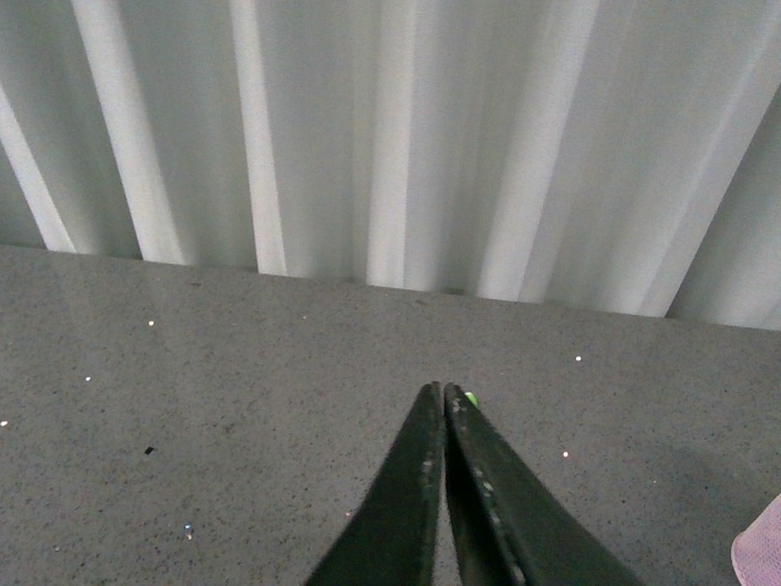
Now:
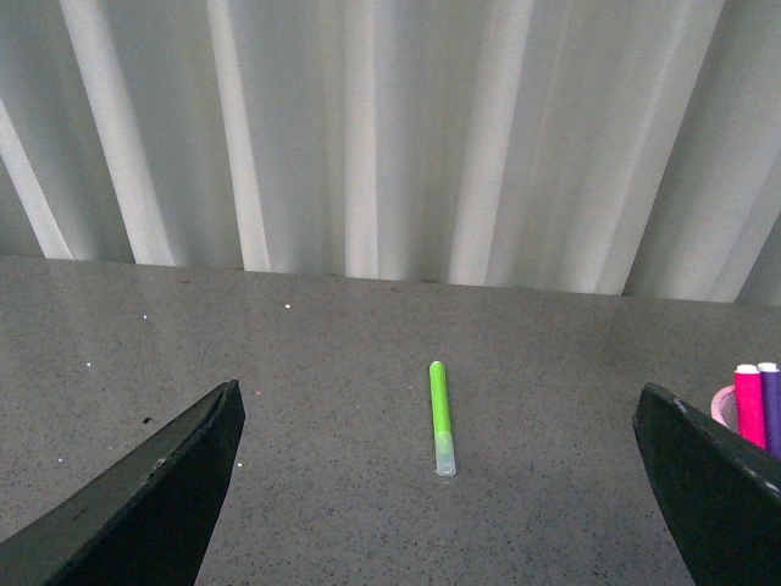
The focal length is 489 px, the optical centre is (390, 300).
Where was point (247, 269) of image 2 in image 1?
[261, 271]
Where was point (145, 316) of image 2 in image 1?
[151, 323]
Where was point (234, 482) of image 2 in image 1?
[244, 533]
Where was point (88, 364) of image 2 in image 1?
[87, 378]
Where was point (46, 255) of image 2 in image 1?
[48, 247]
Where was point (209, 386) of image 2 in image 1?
[218, 411]
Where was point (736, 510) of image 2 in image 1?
on the gripper
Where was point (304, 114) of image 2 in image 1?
[330, 107]
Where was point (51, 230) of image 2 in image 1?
[54, 221]
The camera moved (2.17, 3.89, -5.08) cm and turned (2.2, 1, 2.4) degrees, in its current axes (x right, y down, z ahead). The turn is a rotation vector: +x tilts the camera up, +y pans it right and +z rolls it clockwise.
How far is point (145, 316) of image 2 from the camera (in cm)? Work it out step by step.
Same point in image 1: (151, 323)
Lens distortion: small
Without the rotation = (151, 323) rotated by (-2.2, -1, -2.4) degrees = (141, 352)
Disparity in y = 352 - 316 = 36 px
Pixels from centre = 352 - 300 = 52 px
Depth = (focal length · move down - pixels from centre · move ahead) / disparity = (489 · 3.89 - 52 · (-5.08)) / 36 = (1902.21 - (-264.16)) / 36 = 2166.37 / 36 = 60.2 cm
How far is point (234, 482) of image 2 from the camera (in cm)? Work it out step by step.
Same point in image 1: (244, 533)
Lens distortion: small
Without the rotation = (244, 533) rotated by (-2.2, -1, -2.4) degrees = (242, 564)
Disparity in y = 564 - 482 = 82 px
Pixels from centre = 564 - 300 = 264 px
Depth = (focal length · move down - pixels from centre · move ahead) / disparity = (489 · 3.89 - 264 · (-5.08)) / 82 = (1902.21 - (-1341.12)) / 82 = 3243.33 / 82 = 39.6 cm
